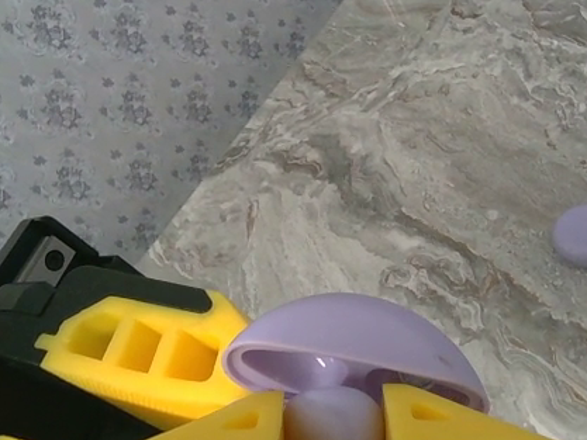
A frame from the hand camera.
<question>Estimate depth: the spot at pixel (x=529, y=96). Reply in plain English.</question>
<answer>The depth is 49.9 cm.</answer>
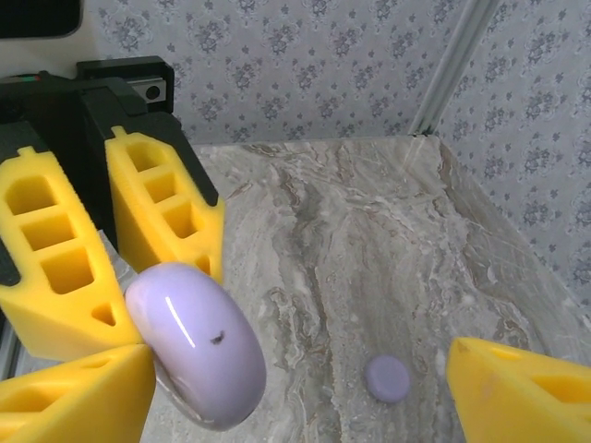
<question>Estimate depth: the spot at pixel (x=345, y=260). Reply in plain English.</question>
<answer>The depth is 51.0 cm.</answer>
